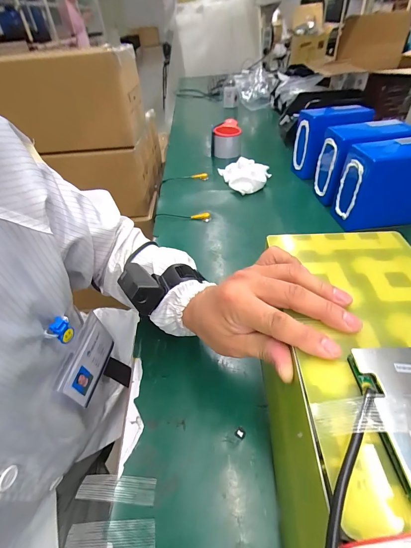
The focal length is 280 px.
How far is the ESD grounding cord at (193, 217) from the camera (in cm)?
61.1
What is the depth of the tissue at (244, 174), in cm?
73.1
